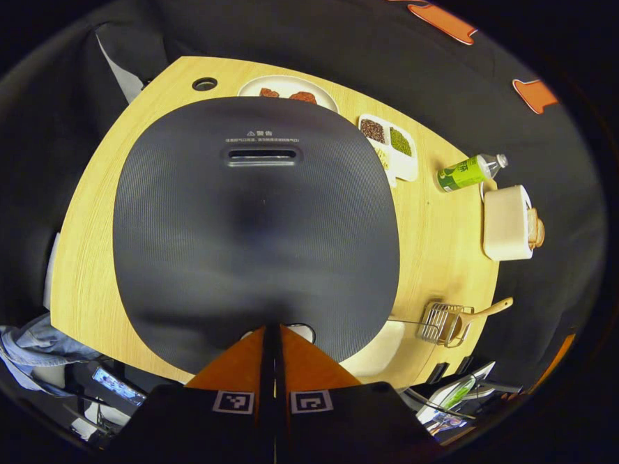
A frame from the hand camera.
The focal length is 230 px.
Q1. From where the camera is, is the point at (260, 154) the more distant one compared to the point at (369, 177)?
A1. No

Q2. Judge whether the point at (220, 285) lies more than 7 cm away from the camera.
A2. Yes

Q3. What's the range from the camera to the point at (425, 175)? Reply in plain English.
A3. 47.1 cm.

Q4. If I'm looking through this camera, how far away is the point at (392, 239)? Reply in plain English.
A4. Estimated at 16.7 cm.

